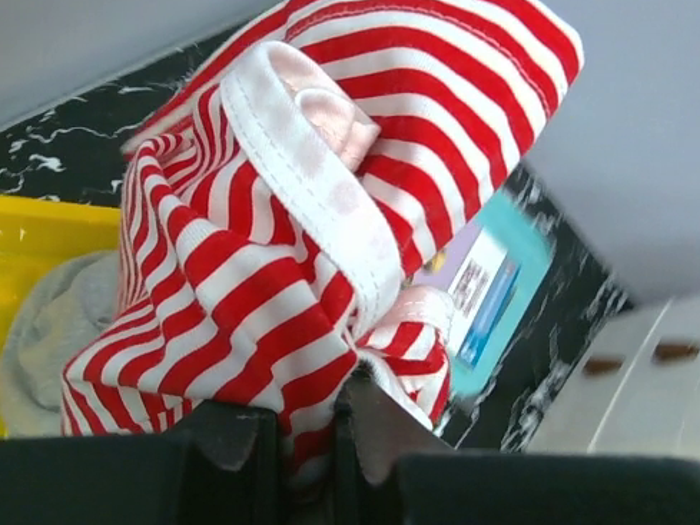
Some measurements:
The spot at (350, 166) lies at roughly 11.2 cm from the camera.
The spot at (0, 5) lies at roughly 32.8 cm from the camera.
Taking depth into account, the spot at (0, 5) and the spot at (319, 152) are 33.8 cm apart.
